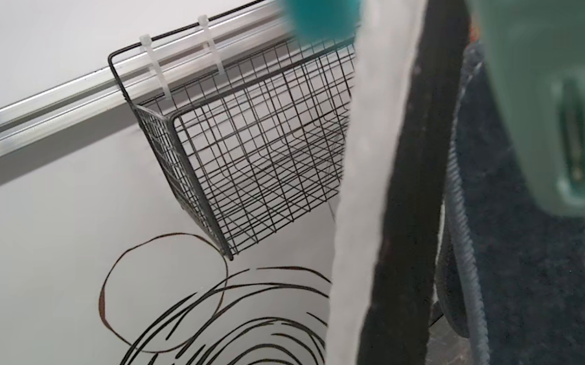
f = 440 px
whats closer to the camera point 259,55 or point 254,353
point 259,55

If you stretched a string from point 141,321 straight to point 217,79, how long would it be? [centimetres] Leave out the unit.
23.5

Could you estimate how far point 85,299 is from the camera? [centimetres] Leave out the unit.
42.4

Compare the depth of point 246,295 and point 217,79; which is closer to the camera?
point 217,79

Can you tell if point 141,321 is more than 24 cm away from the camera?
yes

